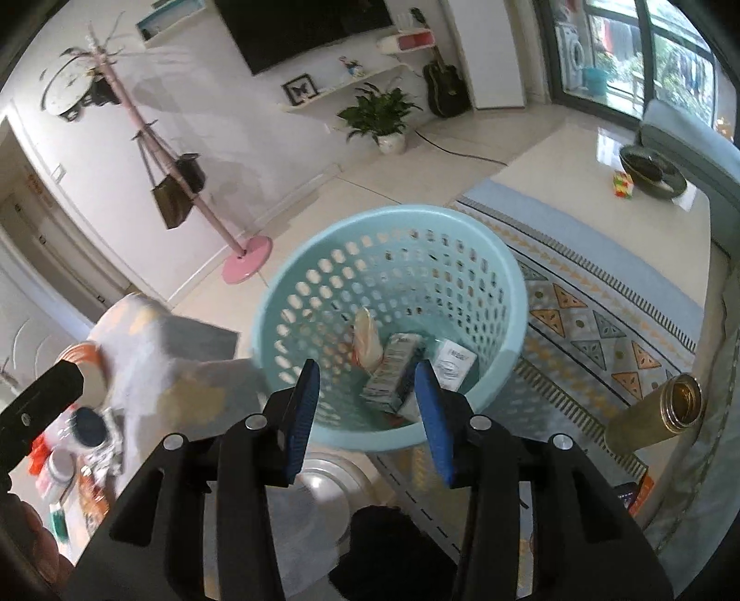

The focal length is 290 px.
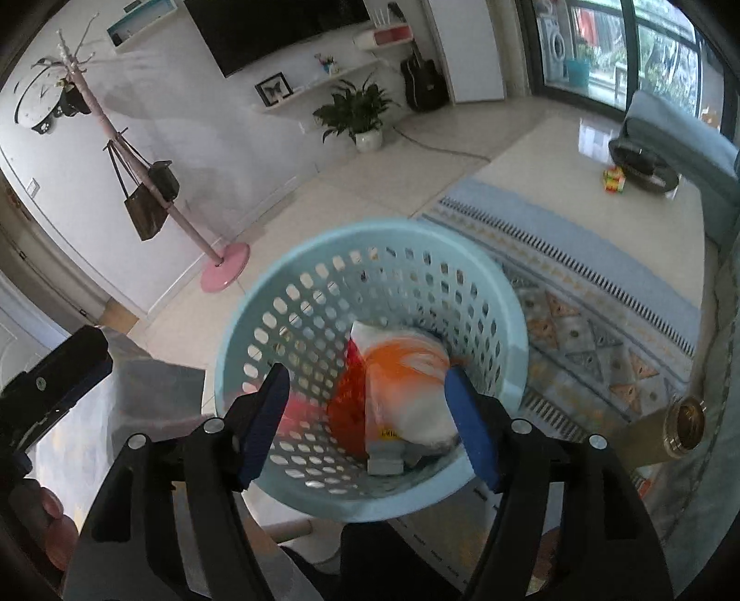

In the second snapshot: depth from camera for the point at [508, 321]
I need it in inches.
approx. 7.1 in

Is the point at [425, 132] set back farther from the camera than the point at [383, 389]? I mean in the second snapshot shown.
yes

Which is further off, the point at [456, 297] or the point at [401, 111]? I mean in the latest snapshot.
the point at [401, 111]

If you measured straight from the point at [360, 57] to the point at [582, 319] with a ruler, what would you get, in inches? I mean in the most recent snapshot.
approx. 80.5 in

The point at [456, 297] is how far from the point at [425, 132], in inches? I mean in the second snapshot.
approx. 73.2 in

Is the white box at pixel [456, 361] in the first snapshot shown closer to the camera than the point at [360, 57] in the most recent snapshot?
yes

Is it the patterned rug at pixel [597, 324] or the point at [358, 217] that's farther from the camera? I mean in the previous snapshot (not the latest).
the patterned rug at pixel [597, 324]

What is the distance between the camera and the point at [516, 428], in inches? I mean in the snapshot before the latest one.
approx. 14.1 in

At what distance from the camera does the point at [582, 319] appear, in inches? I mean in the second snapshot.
approx. 15.4 in

